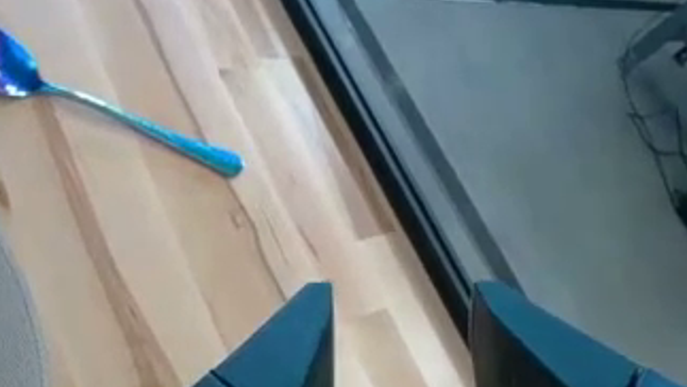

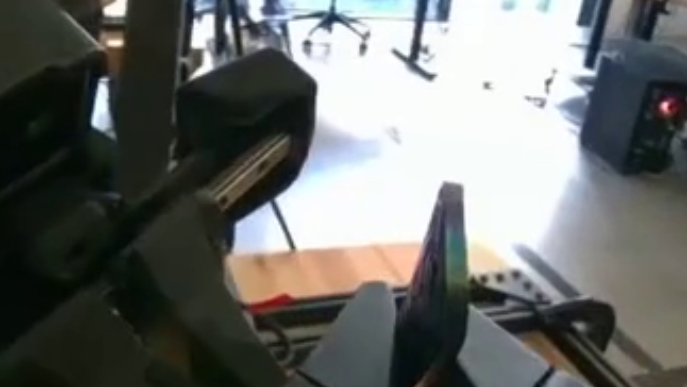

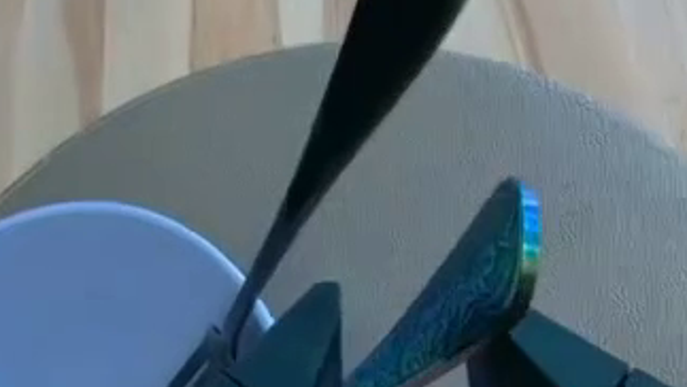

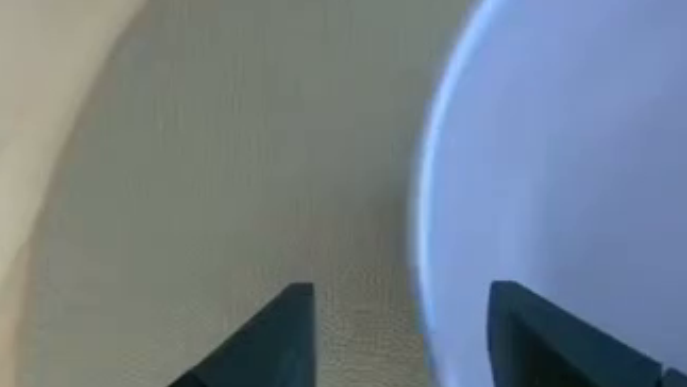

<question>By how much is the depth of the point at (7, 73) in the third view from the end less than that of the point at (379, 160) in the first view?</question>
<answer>41.9 centimeters</answer>
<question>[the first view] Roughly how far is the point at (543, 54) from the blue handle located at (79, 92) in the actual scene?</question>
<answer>248.3 centimeters</answer>
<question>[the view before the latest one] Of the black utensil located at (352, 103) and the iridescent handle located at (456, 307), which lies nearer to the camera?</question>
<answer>the iridescent handle</answer>
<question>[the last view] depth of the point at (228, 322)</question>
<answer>18.1 centimeters</answer>
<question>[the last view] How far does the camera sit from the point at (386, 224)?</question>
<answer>18.5 centimeters</answer>
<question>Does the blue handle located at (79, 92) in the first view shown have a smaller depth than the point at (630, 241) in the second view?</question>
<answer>yes</answer>
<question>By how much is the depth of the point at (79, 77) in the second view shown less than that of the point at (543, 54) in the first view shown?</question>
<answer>254.1 centimeters</answer>
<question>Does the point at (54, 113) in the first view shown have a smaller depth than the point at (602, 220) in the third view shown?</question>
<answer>no</answer>
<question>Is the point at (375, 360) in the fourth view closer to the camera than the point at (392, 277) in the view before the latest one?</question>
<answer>yes</answer>
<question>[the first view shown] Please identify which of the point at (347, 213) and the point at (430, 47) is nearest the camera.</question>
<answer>the point at (347, 213)</answer>
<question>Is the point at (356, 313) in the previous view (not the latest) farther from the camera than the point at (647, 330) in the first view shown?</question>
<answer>no</answer>
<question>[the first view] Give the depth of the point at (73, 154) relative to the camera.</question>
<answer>42.9 centimeters</answer>
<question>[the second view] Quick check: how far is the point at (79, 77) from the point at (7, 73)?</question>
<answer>1.7 centimeters</answer>
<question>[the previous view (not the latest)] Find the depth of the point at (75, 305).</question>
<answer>23.4 centimeters</answer>
